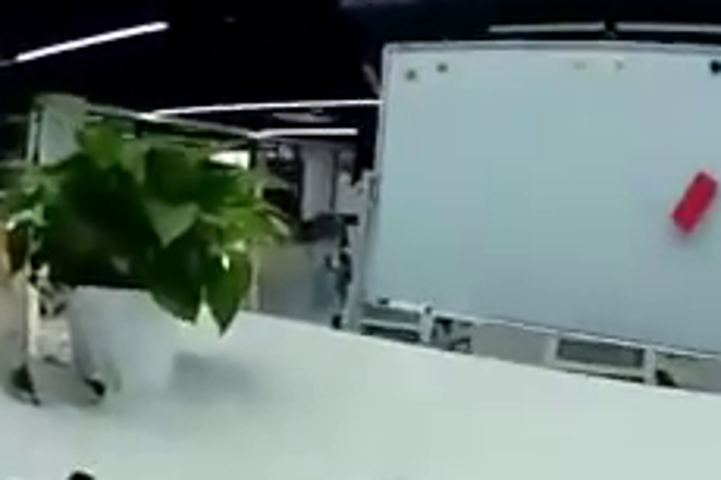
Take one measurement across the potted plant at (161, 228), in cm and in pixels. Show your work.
True span ≈ 28.1 cm
Endpoints: (66, 291), (250, 170)
Span in the image = √((250 - 66)² + (291 - 170)²) = 220 px
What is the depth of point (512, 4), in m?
4.503
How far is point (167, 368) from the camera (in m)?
0.868
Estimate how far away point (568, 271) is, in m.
1.287
